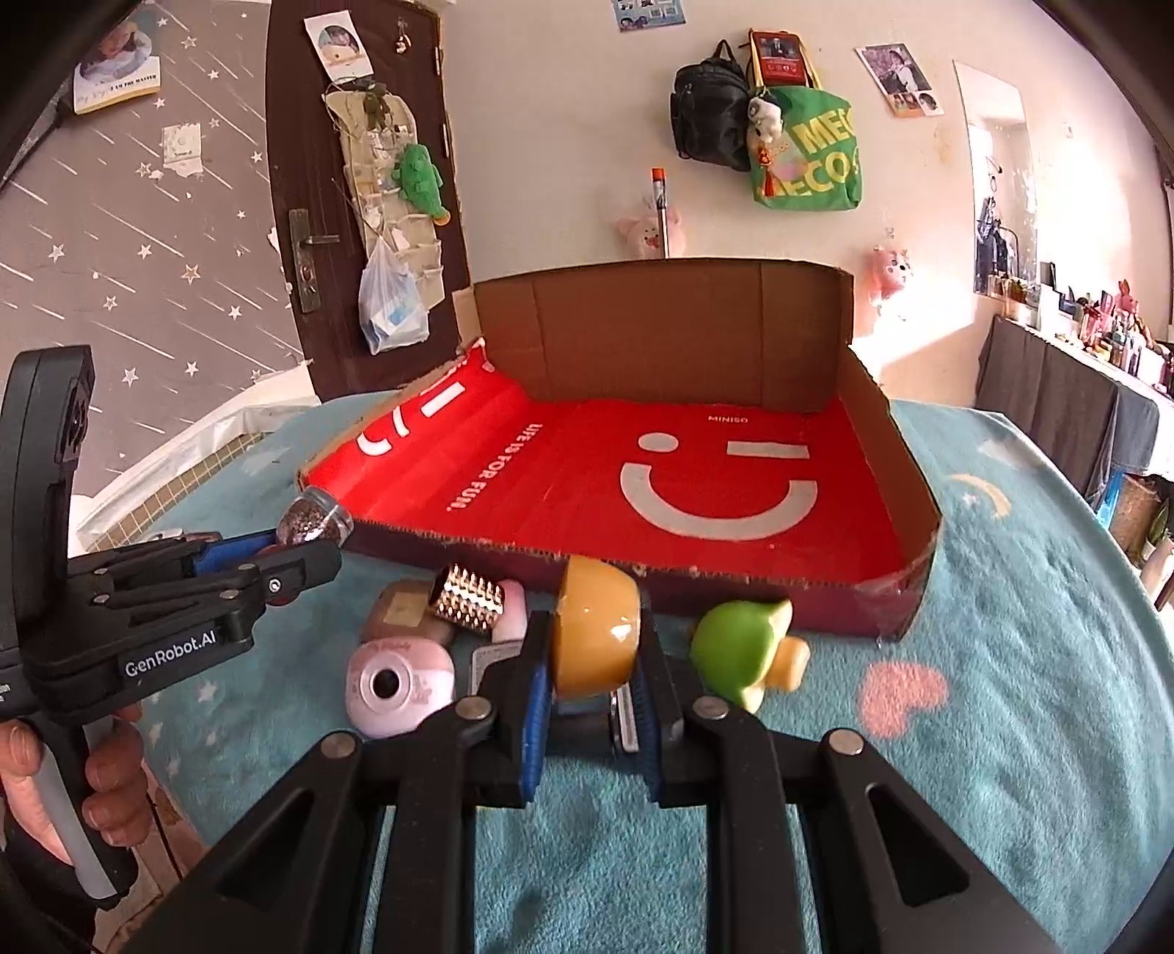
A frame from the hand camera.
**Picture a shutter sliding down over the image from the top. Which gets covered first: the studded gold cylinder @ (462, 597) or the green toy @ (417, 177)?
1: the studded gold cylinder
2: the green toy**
2: the green toy

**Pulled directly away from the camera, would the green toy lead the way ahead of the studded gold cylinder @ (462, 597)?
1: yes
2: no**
1: yes

